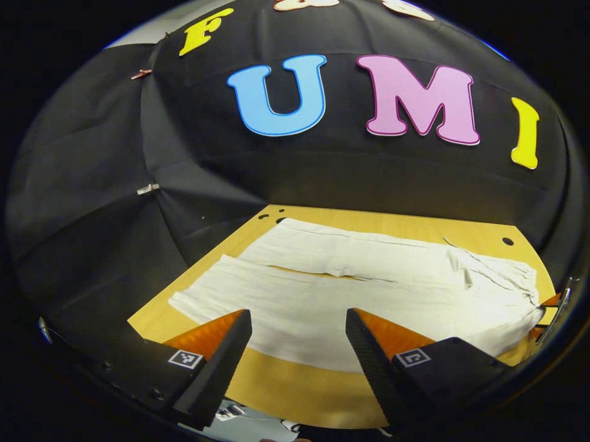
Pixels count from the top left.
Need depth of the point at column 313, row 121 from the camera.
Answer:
Around 50.9 cm.
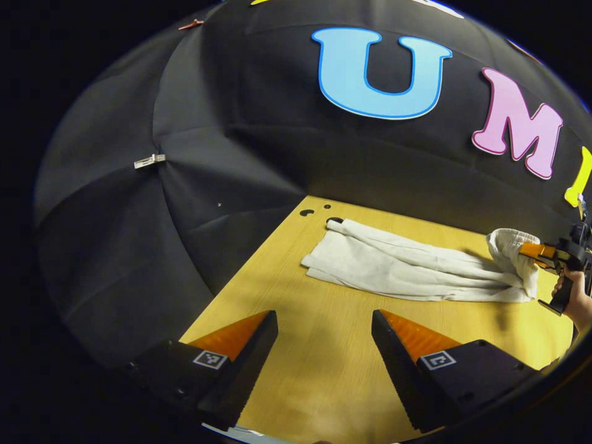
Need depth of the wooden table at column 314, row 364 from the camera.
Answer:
Around 23.0 cm.
